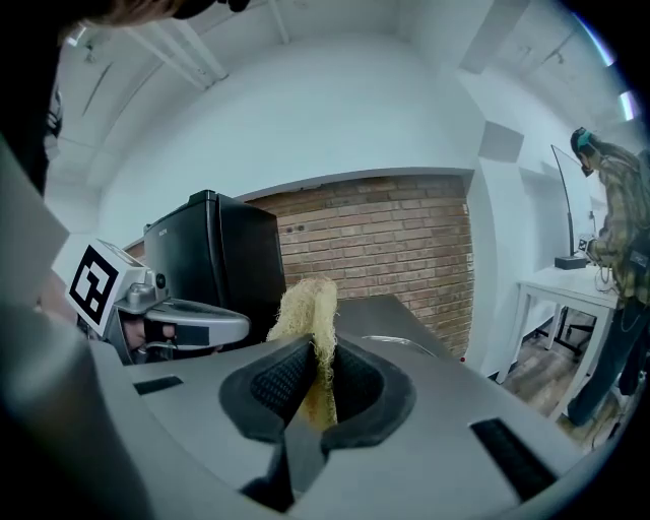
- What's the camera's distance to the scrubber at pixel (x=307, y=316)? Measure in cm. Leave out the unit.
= 11.5
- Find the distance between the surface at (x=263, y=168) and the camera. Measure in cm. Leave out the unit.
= 74.3
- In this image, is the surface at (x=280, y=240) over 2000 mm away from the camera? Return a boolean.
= false
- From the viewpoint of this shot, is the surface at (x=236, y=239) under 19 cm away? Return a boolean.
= false
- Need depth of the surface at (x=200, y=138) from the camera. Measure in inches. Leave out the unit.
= 30.5
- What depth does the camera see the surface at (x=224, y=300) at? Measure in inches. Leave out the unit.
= 13.5
